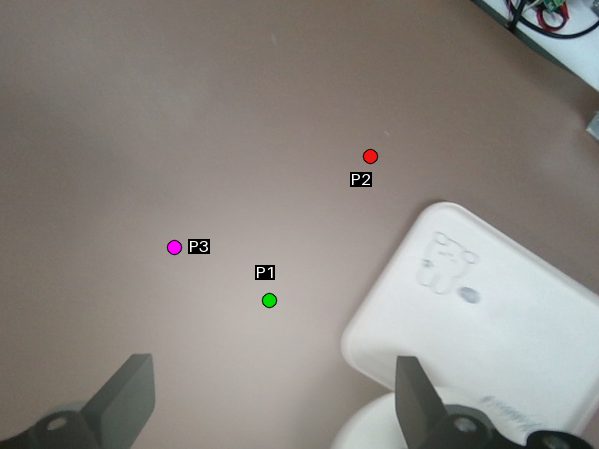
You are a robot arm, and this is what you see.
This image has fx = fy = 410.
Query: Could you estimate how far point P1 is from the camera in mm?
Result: 472mm
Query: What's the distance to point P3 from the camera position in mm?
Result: 462mm
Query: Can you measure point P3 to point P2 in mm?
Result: 245mm
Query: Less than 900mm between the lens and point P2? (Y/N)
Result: Y
